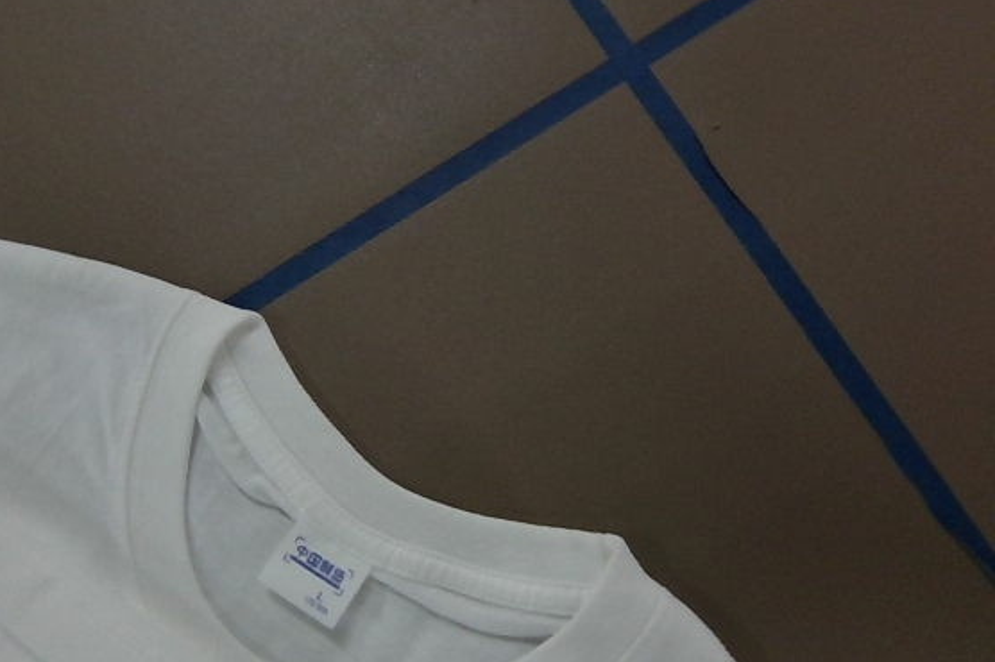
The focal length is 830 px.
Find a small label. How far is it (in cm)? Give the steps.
Location: (308, 571)
Edges: (276, 551), (352, 598)
Span in the image = sqrt((352 - 276)^2 + (598 - 551)^2) = 89 px
Physical span ≈ 3.0 cm
Depth = focal length * physical span / span in the image = 830 * 3.0 / 89 = 28.0 cm
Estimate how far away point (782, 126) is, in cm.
29.6
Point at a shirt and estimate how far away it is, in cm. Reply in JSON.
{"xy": [119, 526], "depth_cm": 27.9}
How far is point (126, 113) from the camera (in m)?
0.303
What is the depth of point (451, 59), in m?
0.304
